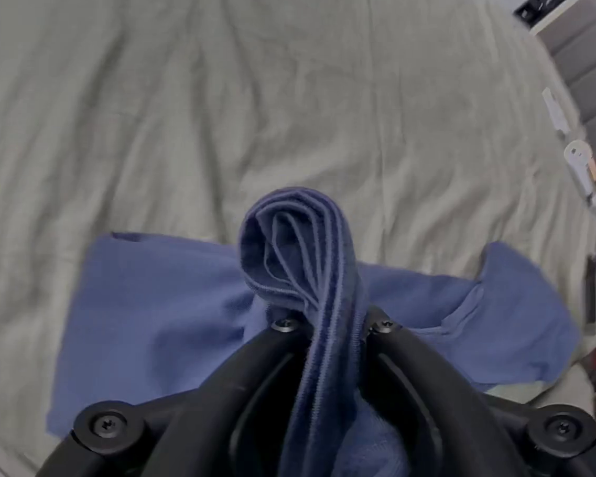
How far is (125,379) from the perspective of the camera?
0.501ft

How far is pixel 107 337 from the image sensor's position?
0.158 meters

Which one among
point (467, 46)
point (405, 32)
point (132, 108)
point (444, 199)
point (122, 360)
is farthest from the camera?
point (467, 46)

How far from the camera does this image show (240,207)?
21.4cm

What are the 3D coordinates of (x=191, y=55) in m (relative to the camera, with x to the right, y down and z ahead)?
(-0.100, -0.155, 0.219)

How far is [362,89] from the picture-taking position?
0.942 ft

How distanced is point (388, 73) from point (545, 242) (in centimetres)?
37.0

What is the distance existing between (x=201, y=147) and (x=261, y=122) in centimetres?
5.7

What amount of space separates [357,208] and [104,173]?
201 millimetres

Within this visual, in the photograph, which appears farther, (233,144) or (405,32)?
(405,32)

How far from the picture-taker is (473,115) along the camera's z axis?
36.7 cm

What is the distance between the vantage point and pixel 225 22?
23.8 cm

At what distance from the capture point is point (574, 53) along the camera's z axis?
595 mm

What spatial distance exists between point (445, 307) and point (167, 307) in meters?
0.227

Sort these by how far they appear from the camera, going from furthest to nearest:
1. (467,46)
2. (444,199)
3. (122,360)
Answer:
(467,46) → (444,199) → (122,360)

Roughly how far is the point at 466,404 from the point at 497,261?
31.4cm

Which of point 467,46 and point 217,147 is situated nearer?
point 217,147

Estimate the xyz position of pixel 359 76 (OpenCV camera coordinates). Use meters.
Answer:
(0.066, -0.178, 0.290)

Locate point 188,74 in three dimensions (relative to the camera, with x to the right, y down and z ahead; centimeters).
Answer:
(-9.7, -13.3, 21.6)

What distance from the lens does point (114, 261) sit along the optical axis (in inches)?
6.93

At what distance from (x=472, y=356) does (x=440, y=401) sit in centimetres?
24.0

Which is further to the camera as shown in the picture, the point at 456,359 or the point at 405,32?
the point at 405,32

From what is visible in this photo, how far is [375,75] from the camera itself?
300mm
